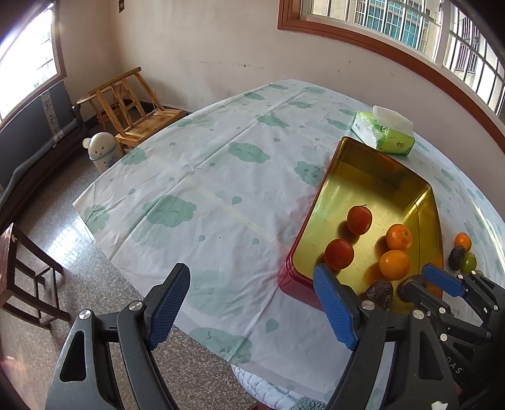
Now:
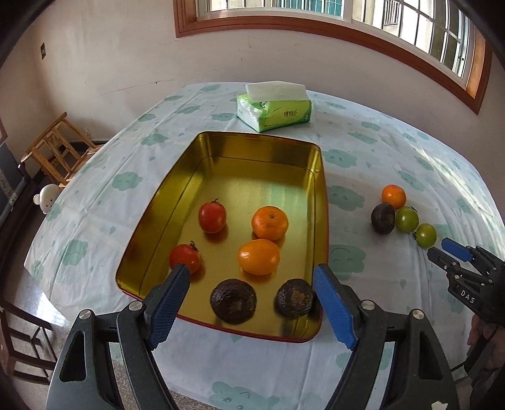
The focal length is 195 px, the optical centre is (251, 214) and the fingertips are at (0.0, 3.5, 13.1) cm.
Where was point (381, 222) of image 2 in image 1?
[457, 260]
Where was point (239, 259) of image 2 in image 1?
[382, 263]
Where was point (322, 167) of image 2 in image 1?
[435, 205]
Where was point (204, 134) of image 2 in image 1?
[347, 139]
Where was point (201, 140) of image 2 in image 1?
[343, 143]
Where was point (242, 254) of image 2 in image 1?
[387, 260]
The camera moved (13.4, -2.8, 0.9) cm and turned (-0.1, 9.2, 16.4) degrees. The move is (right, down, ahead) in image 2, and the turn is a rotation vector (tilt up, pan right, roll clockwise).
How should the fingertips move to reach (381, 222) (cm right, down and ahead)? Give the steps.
Match in image 1: (457, 260)
Lens distortion: too large to triangulate
Estimated depth ≈ 20.2 cm
Right of the camera ≈ 16.1 cm
Down from the camera ≈ 1.0 cm
From the fingertips = (right, down, depth) - fingertips = (16.1, 1.0, 20.2) - (0.0, 3.5, 13.1) = (16.1, -2.5, 7.1) cm
Between the fingers? no
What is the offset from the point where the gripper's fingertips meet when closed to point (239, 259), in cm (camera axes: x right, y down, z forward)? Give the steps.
Match in image 1: (382, 263)
Lens distortion: too large to triangulate
Estimated depth ≈ 17.8 cm
Right of the camera = (x - centre x) · depth / focal length = (239 - 251) · 17.8 / 195 = -1.1 cm
Down from the camera = (y - centre y) · depth / focal length = (259 - 214) · 17.8 / 195 = 4.1 cm
From the fingertips = (right, down, depth) - fingertips = (-1.1, 4.1, 17.8) - (0.0, 3.5, 13.1) = (-1.1, 0.6, 4.7) cm
Between the fingers? no
